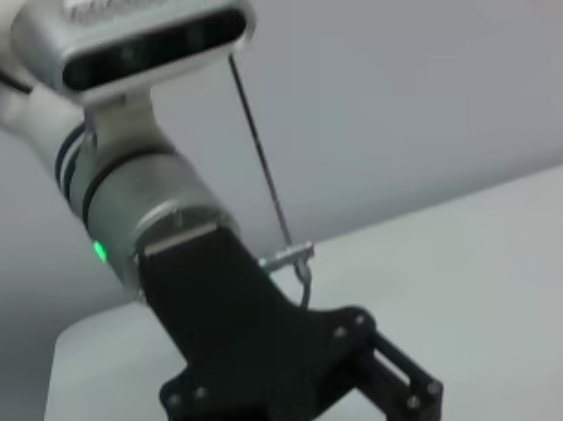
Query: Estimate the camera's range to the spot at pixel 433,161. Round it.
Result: approx. 88 cm
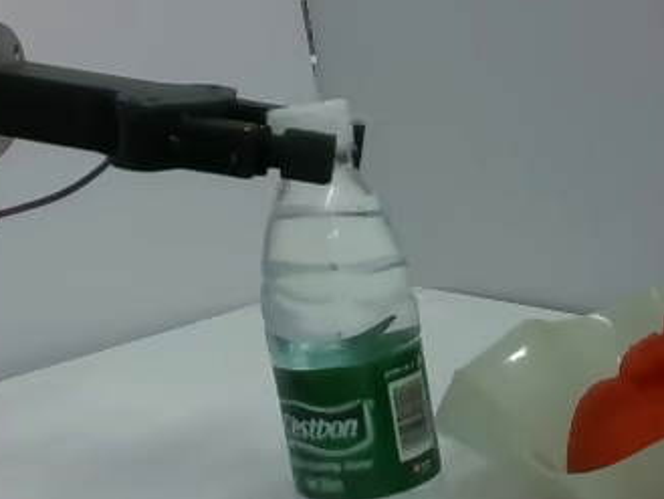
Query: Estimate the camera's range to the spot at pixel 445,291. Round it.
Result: approx. 91 cm
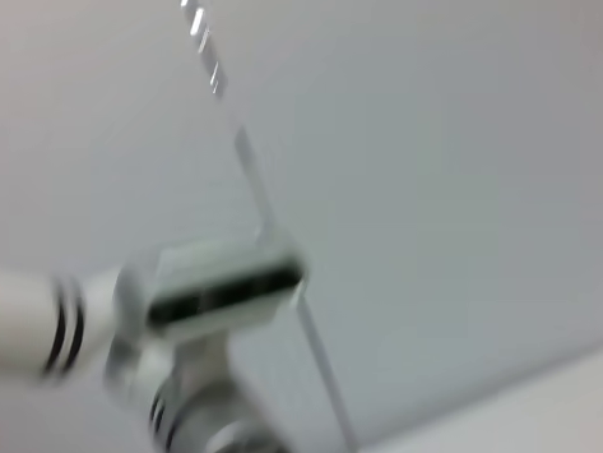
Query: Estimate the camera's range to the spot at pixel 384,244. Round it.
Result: approx. 78 cm
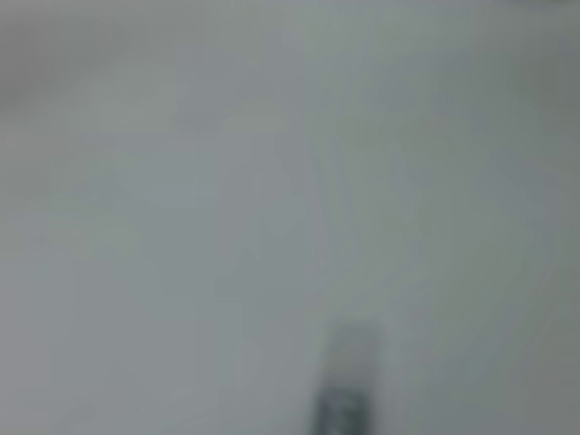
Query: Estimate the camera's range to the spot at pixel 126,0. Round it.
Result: approx. 43 cm
